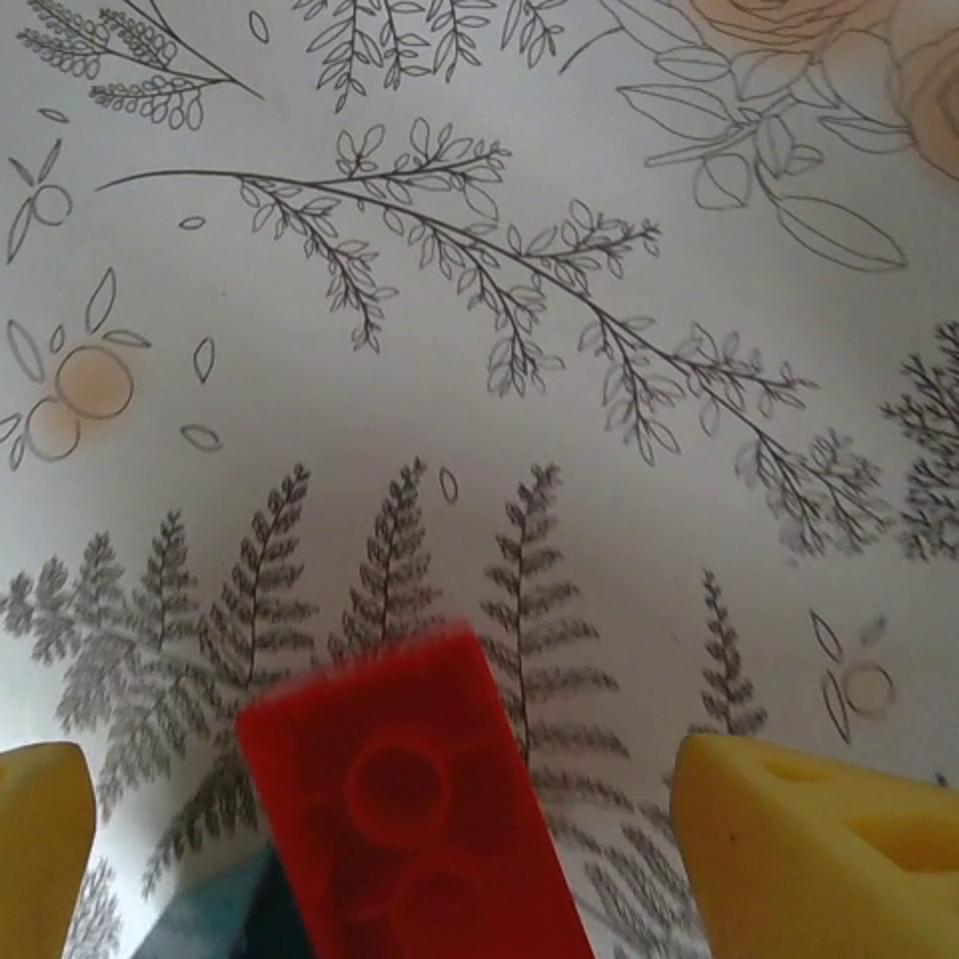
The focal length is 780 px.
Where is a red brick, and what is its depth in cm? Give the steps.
Location: (398, 790)
Edge pixels: (287, 874), (533, 786)
Apparent size = √((533 − 287)² + (874 − 786)²) = 261 px
True size ≈ 3.2 cm
Distance = focal length × true size ÷ apparent size = 780 × 3.2 ÷ 261 = 9.6 cm
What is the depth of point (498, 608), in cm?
11.7
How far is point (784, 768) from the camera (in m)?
0.080
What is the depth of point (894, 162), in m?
0.117
